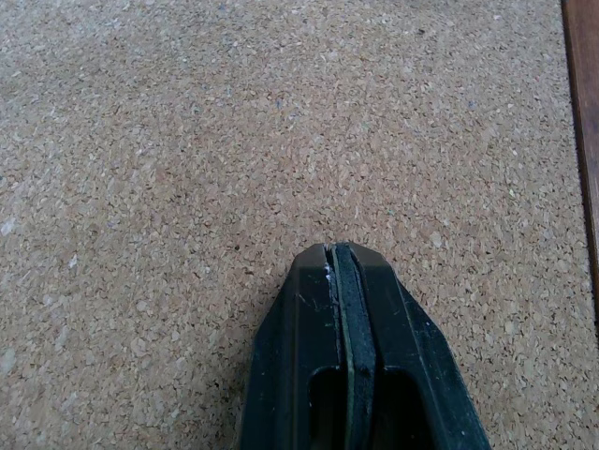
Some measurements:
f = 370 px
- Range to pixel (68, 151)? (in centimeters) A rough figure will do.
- Around 12 centimetres.
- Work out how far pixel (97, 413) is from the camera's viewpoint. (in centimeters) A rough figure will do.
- That's 9 centimetres.
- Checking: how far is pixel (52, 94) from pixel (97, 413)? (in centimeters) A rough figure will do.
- Approximately 11 centimetres.
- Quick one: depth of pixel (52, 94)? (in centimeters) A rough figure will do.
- 13 centimetres, roughly.
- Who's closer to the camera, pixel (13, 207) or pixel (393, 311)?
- Pixel (393, 311) is in front.
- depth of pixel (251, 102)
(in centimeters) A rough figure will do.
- 13 centimetres.
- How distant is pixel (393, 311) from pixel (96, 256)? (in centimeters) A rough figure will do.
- ~8 centimetres
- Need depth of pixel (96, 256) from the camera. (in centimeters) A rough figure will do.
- Roughly 10 centimetres from the viewpoint.
